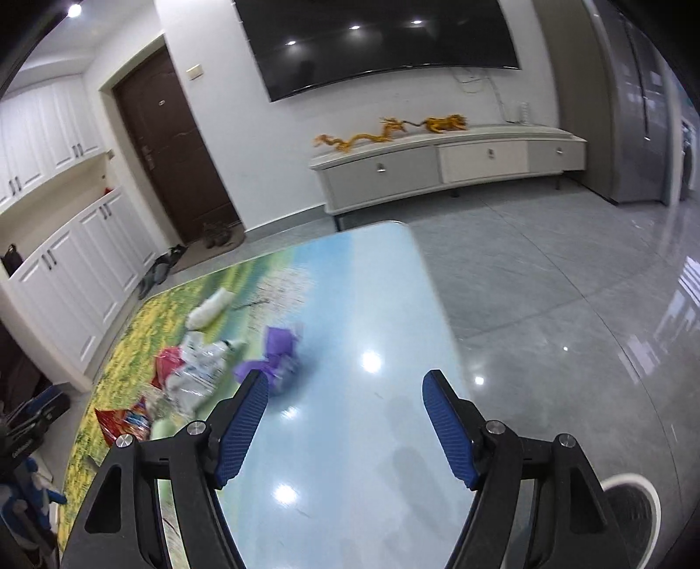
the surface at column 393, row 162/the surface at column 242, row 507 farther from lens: the surface at column 393, row 162
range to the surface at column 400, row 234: 14.1 in
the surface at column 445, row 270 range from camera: 38.7 in
